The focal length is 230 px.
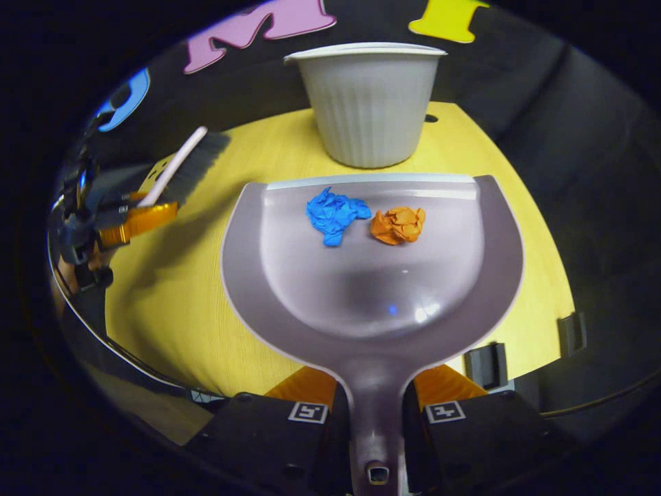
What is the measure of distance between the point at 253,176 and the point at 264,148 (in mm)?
87

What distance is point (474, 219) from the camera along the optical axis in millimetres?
160

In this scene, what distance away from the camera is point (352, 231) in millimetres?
186

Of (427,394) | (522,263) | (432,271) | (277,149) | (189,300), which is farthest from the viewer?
(277,149)

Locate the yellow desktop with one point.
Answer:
(166, 303)

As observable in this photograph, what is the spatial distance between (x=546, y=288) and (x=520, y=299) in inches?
2.11

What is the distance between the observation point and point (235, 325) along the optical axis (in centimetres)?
22.6

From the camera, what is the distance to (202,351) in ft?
0.712

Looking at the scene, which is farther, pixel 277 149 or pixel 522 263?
pixel 277 149

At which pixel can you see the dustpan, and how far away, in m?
(373, 275), 0.167 m

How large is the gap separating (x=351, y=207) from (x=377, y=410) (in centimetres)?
16.7

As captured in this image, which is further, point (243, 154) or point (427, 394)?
point (243, 154)

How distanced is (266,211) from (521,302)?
0.991 ft

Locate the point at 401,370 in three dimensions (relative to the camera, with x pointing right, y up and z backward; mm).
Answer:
(35, -75, -97)

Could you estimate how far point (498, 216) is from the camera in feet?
0.452

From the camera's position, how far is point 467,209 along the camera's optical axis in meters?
0.164

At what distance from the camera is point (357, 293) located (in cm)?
16.4

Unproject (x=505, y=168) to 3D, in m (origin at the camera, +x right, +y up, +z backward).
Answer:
(0.290, 0.163, -0.266)

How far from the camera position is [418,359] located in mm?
104
